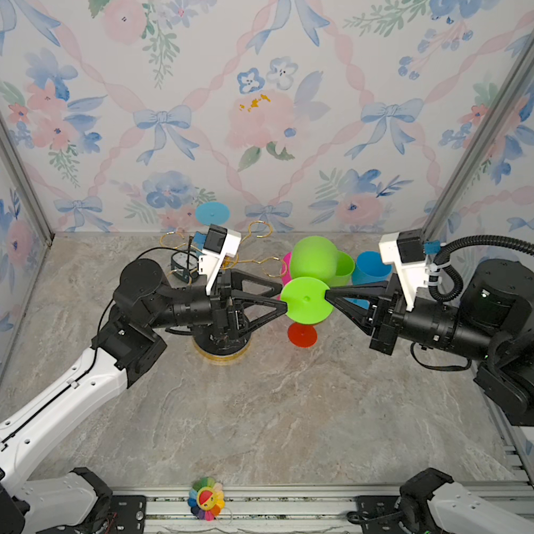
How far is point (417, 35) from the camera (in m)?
0.83
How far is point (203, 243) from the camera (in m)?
0.54
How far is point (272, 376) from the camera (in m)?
0.95
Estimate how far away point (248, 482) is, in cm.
80.1
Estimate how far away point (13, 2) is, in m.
0.79
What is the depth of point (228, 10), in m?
0.81
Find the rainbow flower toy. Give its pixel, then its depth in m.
(206, 500), 0.766 m
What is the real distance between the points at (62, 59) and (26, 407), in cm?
76.0
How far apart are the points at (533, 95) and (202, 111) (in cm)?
73.0
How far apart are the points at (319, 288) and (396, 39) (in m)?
0.64
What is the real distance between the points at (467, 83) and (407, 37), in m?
0.20
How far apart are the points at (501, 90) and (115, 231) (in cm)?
107.7
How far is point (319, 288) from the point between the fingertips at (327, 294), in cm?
1.5
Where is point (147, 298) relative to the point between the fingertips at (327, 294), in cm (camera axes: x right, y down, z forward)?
-23.9, 0.2, -6.4
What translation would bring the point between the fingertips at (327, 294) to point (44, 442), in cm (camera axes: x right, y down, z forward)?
-34.3, 15.7, -11.8
